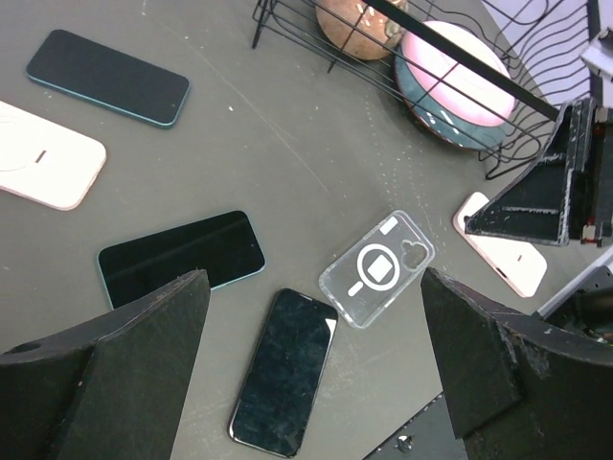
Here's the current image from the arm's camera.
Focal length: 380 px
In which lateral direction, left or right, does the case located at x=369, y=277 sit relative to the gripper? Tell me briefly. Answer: The case located at x=369, y=277 lies to the gripper's right.
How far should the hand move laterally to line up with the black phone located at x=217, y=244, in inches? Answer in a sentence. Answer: Centering the tool tip on the black phone located at x=217, y=244 calls for a sideways translation of 3.8 inches to the left.
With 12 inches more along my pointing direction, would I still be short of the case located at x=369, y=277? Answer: no
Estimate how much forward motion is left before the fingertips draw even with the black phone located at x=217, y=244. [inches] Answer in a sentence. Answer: The gripper's remaining advance to be level with the black phone located at x=217, y=244 is 5.9 inches.
